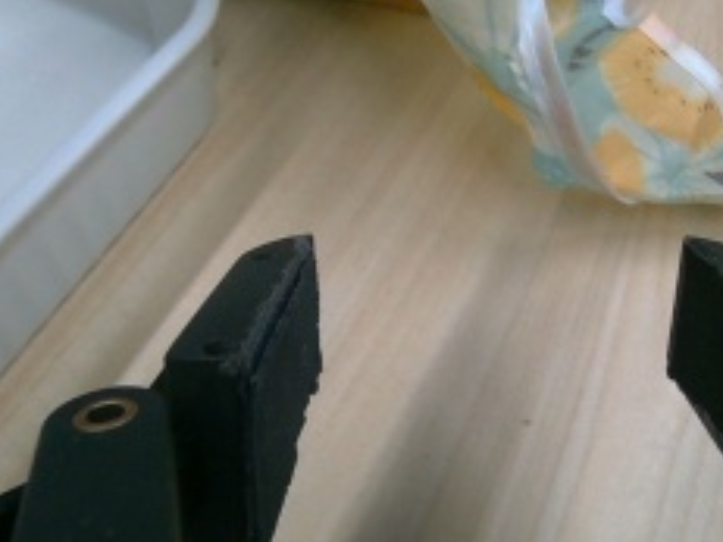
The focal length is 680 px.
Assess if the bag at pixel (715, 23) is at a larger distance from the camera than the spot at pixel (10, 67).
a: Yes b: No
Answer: a
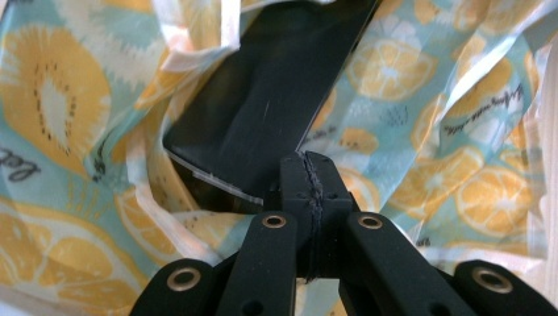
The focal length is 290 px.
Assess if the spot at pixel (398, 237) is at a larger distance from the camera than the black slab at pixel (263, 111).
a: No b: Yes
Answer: a
